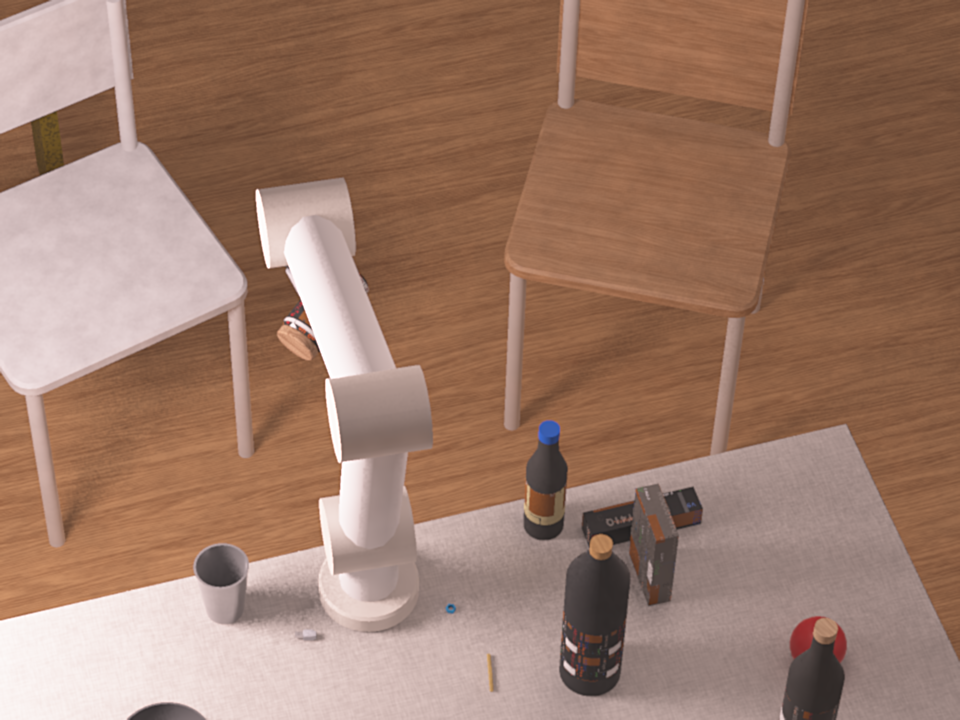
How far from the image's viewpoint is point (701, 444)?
5.33 meters

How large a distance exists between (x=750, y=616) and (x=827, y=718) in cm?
29.3

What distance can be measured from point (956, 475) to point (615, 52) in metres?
0.99

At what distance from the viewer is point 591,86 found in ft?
19.32

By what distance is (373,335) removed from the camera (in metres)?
3.80

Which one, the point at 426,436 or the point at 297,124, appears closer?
the point at 426,436

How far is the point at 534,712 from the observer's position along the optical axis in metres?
4.11

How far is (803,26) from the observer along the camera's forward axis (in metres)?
4.95

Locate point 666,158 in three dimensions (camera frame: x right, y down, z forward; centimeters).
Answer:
(32.7, -35.4, 514.2)

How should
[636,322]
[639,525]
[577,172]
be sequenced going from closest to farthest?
[639,525]
[577,172]
[636,322]

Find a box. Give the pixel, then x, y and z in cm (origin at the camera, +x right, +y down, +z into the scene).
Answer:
(653,544), at (24.4, 25.9, 411.8)

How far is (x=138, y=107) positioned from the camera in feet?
19.11

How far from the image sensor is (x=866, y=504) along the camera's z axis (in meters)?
4.35

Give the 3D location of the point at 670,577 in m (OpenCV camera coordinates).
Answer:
(0.272, 0.310, 4.184)

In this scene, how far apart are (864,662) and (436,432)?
1.35 metres

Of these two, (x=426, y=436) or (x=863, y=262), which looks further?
(x=863, y=262)

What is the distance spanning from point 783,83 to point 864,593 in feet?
3.73

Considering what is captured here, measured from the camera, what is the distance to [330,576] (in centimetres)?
420.8
